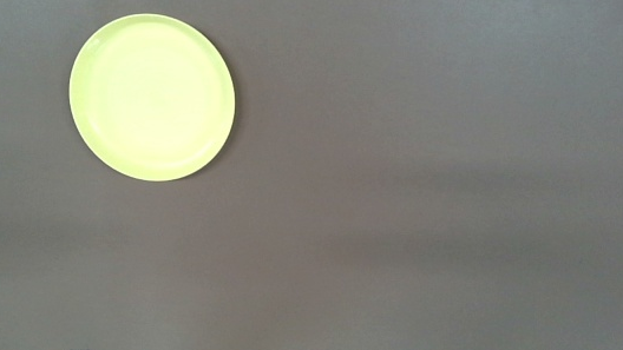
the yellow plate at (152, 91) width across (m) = 0.19
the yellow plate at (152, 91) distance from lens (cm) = 52
